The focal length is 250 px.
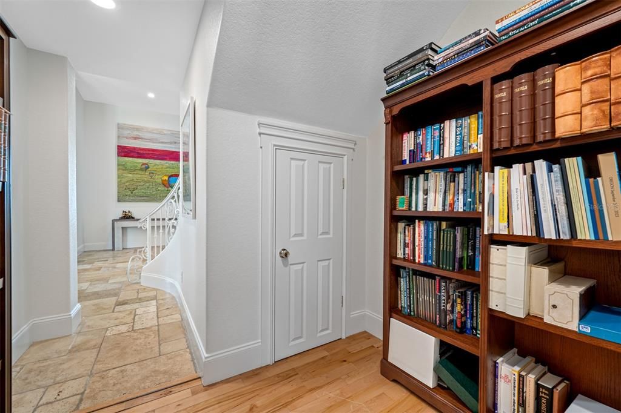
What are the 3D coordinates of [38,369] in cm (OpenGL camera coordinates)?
(-209, -125, -192)

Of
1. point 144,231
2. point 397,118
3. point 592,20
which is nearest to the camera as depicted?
point 592,20

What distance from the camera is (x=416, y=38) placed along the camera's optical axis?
1.88 m

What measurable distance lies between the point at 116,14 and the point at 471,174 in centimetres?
279

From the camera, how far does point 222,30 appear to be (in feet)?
4.80

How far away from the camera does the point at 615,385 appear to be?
113 cm

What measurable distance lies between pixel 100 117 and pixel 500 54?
23.8 feet

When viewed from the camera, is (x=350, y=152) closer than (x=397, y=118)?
No

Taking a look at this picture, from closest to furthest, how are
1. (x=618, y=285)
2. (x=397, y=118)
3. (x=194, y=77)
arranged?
(x=618, y=285)
(x=397, y=118)
(x=194, y=77)

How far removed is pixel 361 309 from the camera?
8.29ft

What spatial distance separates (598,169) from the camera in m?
1.16

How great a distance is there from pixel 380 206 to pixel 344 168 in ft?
1.65

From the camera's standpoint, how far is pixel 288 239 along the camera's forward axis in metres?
2.09

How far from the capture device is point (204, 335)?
1.82 m

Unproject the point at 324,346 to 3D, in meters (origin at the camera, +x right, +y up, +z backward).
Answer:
(0.12, -1.27, -2.26)

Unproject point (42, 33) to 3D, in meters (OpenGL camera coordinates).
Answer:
(-2.24, 1.45, -2.10)

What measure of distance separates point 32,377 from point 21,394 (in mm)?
213

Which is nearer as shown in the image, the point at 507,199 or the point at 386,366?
the point at 507,199

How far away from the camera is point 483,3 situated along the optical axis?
170 cm

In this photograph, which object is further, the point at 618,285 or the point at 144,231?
the point at 144,231

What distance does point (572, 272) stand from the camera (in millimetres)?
1262

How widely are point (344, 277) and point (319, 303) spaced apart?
336 mm

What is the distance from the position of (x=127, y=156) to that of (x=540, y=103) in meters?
7.19
